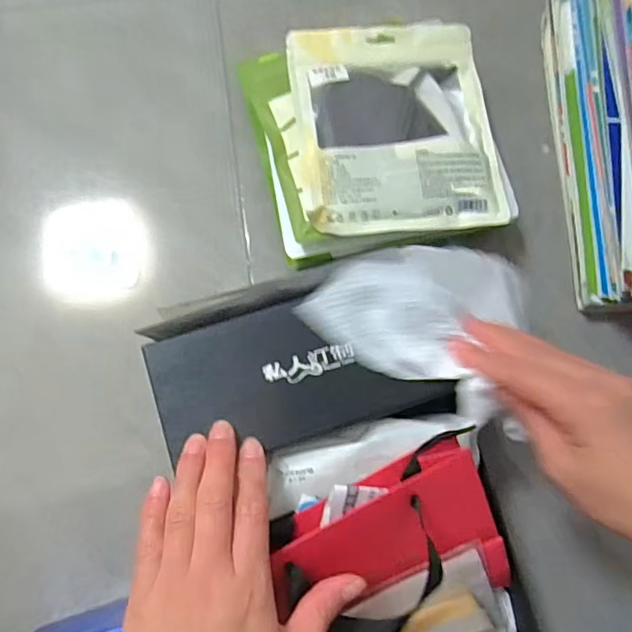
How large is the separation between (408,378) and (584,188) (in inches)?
10.33

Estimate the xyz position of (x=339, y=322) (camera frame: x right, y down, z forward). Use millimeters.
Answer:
(14, 4, 324)

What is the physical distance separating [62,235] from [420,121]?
0.316 metres

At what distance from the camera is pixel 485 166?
1.352ft

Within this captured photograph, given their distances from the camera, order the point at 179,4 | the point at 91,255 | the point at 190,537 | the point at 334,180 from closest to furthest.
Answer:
the point at 190,537, the point at 334,180, the point at 91,255, the point at 179,4

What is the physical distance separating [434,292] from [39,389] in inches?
13.25

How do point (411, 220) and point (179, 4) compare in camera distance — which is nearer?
point (411, 220)

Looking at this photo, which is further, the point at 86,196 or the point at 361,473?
the point at 86,196

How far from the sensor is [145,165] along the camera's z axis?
47.9 centimetres

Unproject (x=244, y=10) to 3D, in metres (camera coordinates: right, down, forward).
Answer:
(-0.069, -0.298, 0.518)

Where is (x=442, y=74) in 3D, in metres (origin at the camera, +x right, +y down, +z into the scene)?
(0.105, -0.200, 0.441)

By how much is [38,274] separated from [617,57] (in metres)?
0.498

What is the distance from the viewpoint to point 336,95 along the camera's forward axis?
0.424 m

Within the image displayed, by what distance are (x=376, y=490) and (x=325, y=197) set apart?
0.209m

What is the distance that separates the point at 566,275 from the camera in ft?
1.536

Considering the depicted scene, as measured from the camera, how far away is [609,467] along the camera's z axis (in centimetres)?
26.6

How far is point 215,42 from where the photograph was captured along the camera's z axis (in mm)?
504

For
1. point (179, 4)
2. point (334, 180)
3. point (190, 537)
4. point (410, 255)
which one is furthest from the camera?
point (179, 4)

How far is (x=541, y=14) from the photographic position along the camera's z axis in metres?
0.516

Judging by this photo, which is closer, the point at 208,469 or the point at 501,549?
the point at 208,469

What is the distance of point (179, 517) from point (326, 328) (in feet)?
0.436

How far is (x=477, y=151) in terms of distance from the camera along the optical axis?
415mm

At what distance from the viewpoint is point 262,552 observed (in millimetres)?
275
